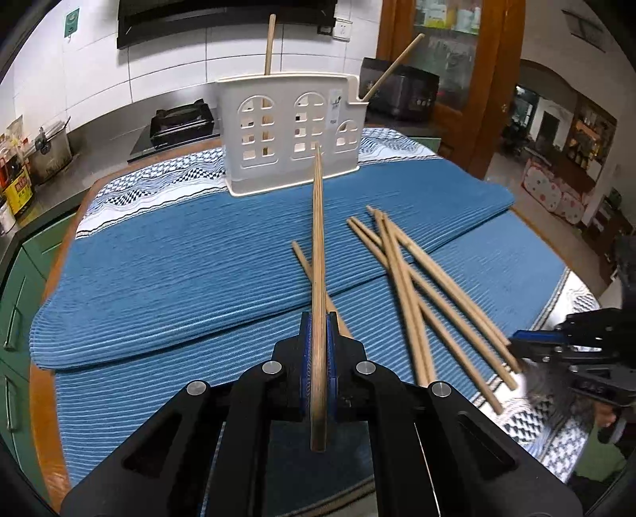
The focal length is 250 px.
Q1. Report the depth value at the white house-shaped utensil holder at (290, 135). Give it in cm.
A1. About 25.5 centimeters from the camera.

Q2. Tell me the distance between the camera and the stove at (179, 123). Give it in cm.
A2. The camera is 57.8 centimeters from the stove at (179, 123).

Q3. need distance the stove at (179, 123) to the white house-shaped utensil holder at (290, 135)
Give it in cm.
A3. About 57.9 centimeters, straight-line.

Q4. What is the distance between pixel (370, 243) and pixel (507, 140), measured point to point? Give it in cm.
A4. Just about 600.6 centimeters.

